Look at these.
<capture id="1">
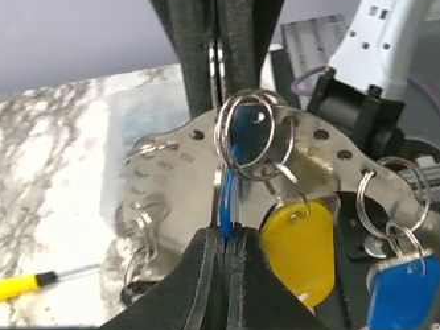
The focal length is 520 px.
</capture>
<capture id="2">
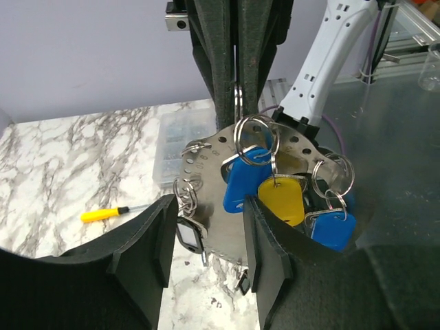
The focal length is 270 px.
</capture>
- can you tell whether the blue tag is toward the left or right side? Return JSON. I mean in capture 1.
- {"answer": "right"}
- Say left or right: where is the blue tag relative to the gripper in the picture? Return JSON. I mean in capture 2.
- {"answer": "right"}
